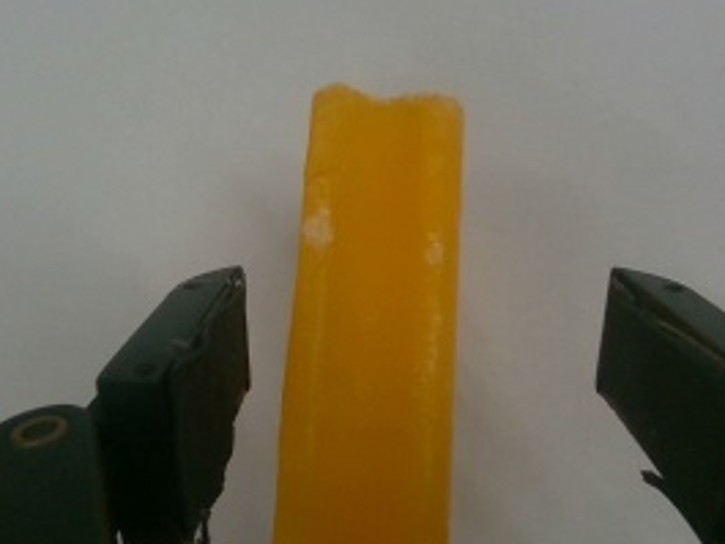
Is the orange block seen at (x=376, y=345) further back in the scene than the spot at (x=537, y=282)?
Nope.

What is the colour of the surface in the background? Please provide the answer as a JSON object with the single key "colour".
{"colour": "grey"}

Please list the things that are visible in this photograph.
Long orange-yellow object, two dark gripper fingers, plain pale surface

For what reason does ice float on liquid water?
Ice floats because it is less dense than liquid water.

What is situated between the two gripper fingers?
A long orange-yellow object

